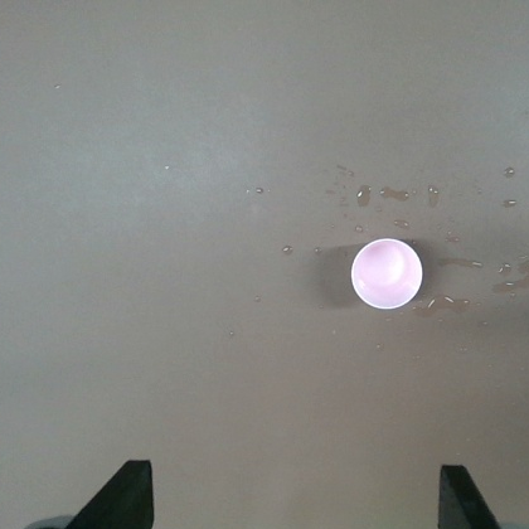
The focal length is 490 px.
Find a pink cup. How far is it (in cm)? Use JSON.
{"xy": [387, 270], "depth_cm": 57.4}
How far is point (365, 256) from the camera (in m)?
0.572
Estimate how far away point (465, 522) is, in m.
0.121
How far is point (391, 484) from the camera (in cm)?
68.4
